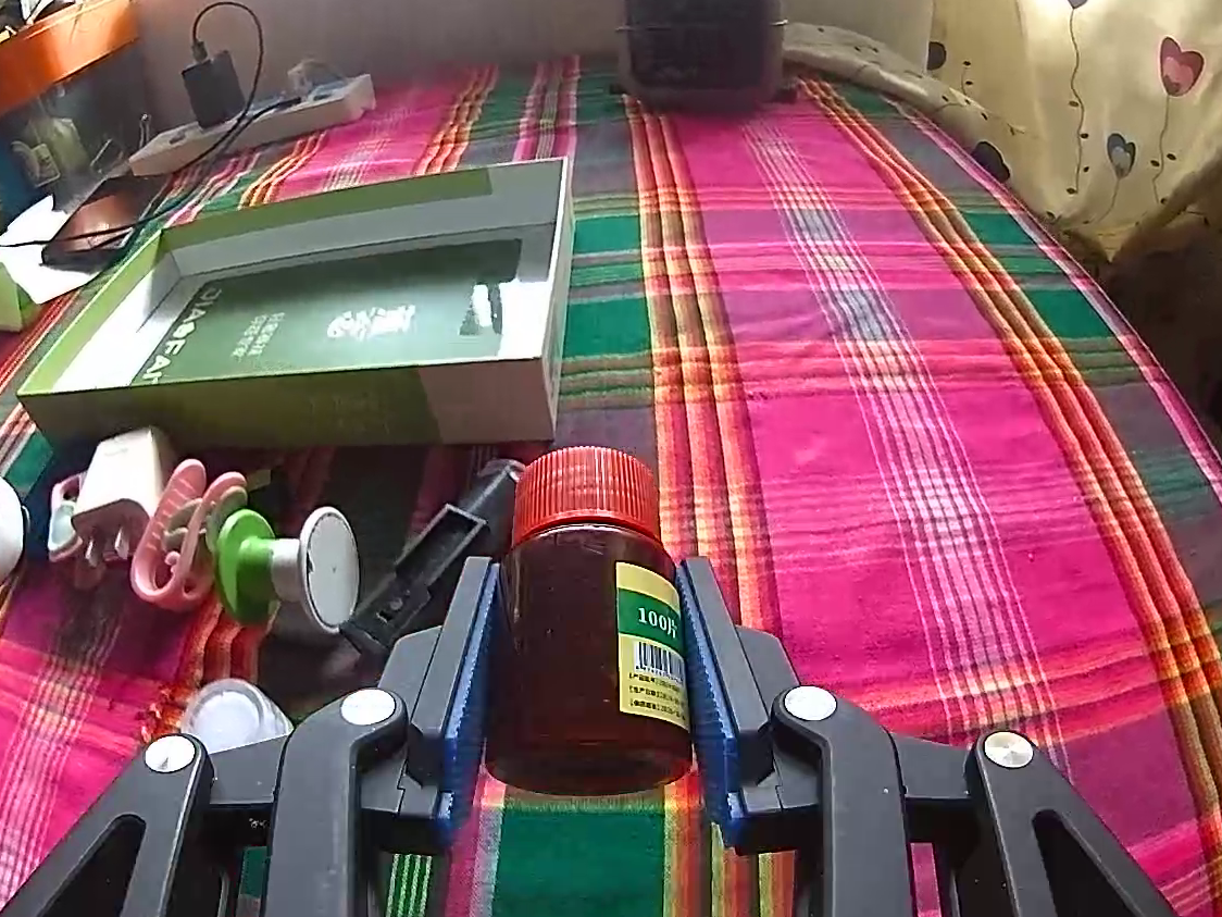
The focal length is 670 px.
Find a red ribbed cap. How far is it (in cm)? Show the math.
Pixel: (586, 491)
Endpoints: (514, 497), (656, 491)
Span in the image = √((656 - 514)² + (497 - 491)²) = 142 px
True span ≈ 2.5 cm
Distance = focal length × true span / span in the image = 670 × 2.5 / 142 = 11.8 cm
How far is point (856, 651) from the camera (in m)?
0.152
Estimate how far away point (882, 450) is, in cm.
19.8
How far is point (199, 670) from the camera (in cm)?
16.4
